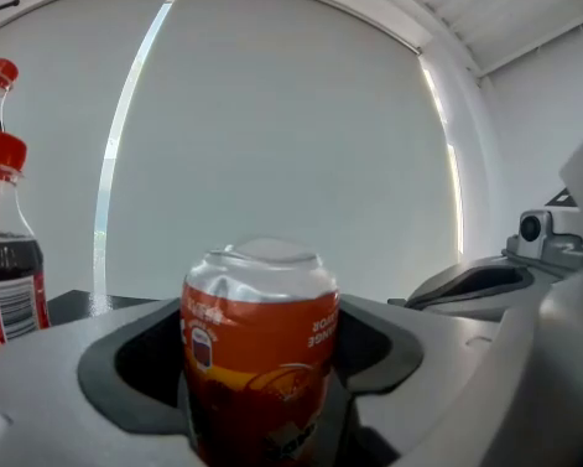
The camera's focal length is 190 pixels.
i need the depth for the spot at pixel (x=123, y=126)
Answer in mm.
366 millimeters
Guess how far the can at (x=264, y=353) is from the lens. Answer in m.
0.054 meters
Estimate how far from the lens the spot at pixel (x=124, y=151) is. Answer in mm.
377 millimeters
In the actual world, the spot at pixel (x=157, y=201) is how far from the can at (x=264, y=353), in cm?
53.8 centimeters
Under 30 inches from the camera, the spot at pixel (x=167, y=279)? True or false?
True
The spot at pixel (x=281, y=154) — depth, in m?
0.568 meters
